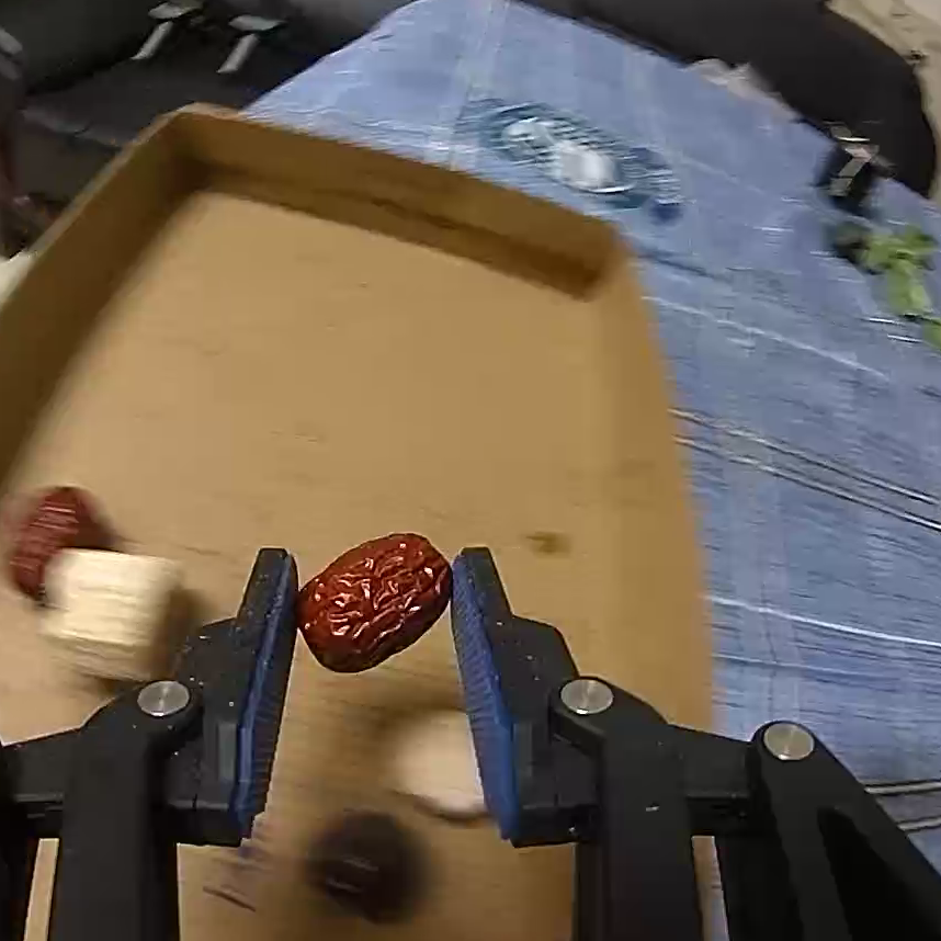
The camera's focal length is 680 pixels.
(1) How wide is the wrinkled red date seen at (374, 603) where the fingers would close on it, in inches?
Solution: 0.8 inches
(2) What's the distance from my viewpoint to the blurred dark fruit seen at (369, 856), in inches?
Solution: 4.7 inches
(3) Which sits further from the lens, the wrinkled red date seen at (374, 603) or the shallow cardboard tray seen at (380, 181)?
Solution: the shallow cardboard tray
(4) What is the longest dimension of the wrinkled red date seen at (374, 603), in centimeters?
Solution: 2.9 centimeters
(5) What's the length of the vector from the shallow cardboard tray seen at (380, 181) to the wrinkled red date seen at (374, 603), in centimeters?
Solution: 20.4 centimeters
